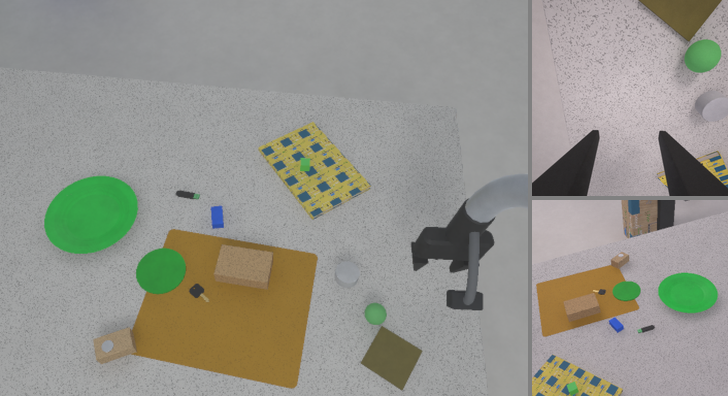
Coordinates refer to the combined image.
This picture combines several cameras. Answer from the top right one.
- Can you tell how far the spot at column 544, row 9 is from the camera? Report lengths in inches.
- 5.7 inches
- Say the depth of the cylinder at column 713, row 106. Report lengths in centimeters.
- 19.2 centimeters
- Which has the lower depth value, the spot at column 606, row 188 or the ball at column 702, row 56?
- the ball at column 702, row 56
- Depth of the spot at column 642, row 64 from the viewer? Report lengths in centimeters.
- 18.0 centimeters
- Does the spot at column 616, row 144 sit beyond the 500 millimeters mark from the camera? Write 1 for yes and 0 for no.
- 0
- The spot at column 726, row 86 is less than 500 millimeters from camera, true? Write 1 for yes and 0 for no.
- 1
